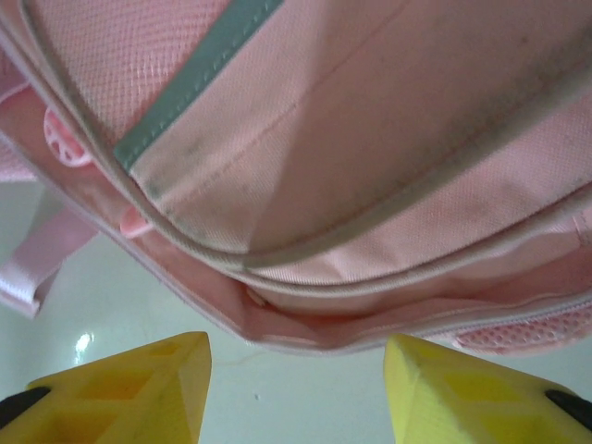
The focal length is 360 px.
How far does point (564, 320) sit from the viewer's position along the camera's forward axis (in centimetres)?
13.7

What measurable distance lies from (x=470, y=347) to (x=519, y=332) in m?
0.019

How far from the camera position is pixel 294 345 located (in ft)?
0.479

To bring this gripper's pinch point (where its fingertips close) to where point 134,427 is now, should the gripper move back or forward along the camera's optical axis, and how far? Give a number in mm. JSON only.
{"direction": "back", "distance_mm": 40}

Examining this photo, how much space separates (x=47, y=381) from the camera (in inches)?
2.62

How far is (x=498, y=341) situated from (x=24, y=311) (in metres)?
0.268

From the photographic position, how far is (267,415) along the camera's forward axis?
9.22 inches

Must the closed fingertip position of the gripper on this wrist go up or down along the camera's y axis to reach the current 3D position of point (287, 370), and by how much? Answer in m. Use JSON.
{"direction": "down", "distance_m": 0.059}

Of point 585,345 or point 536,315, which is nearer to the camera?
point 536,315

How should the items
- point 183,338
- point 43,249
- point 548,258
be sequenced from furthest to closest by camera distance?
point 43,249
point 548,258
point 183,338

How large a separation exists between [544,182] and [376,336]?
0.078m

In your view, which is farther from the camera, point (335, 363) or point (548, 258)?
point (335, 363)

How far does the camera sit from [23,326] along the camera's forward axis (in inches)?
9.14

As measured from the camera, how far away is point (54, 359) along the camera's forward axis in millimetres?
236

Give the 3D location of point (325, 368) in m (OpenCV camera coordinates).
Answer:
(0.019, 0.091, 0.226)

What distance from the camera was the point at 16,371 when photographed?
0.239 m

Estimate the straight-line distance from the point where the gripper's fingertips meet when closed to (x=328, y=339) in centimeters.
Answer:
5.4

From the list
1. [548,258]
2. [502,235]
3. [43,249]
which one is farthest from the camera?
[43,249]

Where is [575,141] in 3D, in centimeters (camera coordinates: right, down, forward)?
(7.5, -2.2, 9.5)

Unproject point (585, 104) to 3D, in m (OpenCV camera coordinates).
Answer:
(0.075, -0.030, 0.093)

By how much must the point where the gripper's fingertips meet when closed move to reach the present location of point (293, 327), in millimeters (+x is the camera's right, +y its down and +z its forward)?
(-2, 10, 55)

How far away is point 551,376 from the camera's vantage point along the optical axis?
0.219 metres

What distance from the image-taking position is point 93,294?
0.224m

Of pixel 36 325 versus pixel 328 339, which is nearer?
pixel 328 339

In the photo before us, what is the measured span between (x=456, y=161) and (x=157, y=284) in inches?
7.27

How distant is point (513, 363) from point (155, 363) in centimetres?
22.4

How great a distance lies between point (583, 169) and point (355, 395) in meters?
0.184
